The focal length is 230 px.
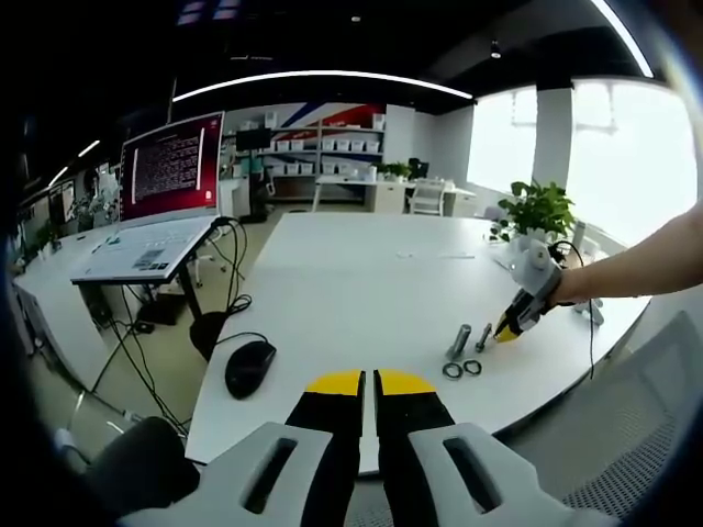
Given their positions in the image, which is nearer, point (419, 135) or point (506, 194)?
point (506, 194)

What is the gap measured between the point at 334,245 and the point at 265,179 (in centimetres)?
423.6

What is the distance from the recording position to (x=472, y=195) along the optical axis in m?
2.944

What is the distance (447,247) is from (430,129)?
17.499 ft

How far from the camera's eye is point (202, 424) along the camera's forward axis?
20.3 cm

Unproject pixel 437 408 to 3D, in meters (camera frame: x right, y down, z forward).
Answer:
(0.026, 0.052, 0.071)

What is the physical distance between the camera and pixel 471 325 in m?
0.444

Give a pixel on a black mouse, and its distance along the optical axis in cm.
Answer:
[248,366], 28.1 cm

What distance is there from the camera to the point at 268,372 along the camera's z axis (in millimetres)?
313

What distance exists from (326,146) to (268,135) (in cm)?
170.7

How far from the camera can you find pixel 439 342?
1.317ft

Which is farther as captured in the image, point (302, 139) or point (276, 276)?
point (302, 139)

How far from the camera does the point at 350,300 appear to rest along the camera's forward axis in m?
0.510

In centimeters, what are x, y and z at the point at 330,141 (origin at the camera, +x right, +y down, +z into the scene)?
(-77.0, -275.6, 451.2)

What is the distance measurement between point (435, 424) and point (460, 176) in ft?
15.625

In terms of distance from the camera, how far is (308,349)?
368 mm

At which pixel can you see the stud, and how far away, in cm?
(483,337), 36.8 cm

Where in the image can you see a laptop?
(148, 247)

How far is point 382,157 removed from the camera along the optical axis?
15.983ft

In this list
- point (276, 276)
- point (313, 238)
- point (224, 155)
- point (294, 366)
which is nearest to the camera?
point (294, 366)

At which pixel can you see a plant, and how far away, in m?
(535, 209), 0.826 m
